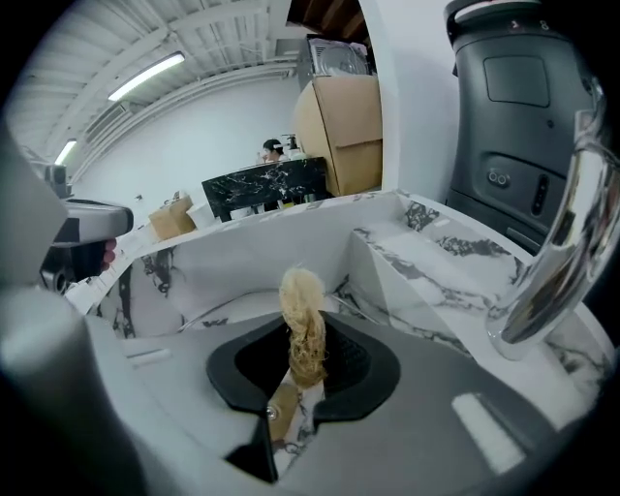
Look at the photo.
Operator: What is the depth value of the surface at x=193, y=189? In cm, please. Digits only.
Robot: 253.3
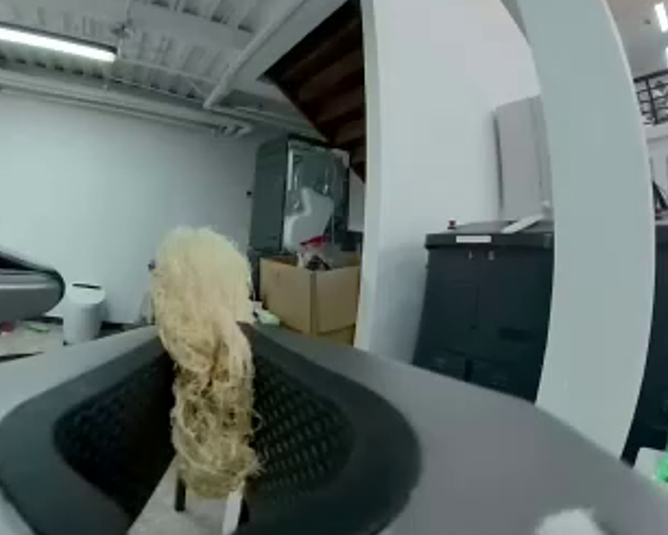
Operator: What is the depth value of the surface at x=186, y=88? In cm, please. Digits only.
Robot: 309.9
